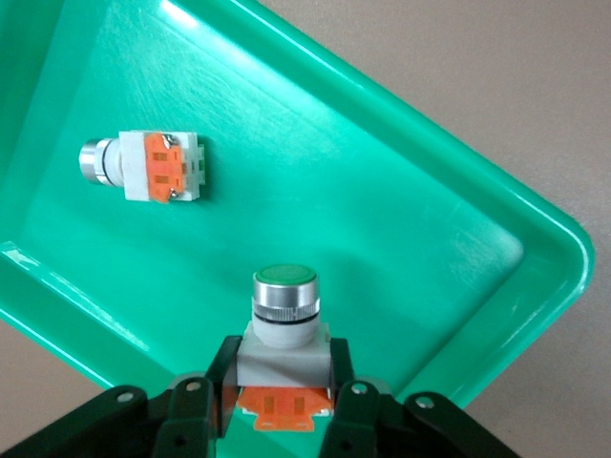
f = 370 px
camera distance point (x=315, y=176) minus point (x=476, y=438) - 11.7 centimetres
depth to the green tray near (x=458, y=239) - 20.8 centimetres
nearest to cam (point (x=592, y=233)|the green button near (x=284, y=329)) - the green button near (x=284, y=329)
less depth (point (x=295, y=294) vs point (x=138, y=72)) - point (x=295, y=294)
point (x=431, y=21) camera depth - 18.2 centimetres
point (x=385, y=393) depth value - 13.6 centimetres
